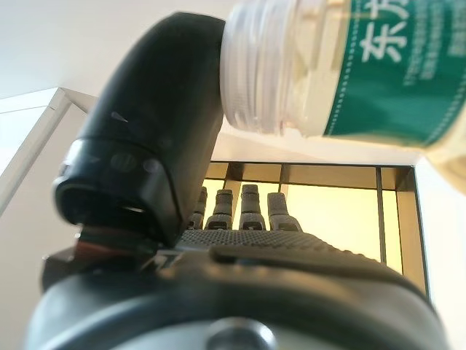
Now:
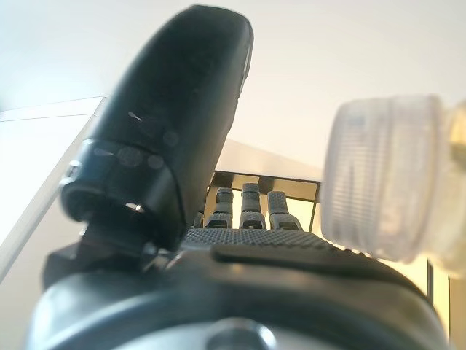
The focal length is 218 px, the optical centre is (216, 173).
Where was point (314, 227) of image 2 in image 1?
hidden
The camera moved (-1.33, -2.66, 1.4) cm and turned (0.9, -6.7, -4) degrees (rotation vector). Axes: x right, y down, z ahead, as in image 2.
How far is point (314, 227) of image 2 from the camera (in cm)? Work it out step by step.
In image 1: hidden, so can't triangulate
Depth ≈ 57.9 cm
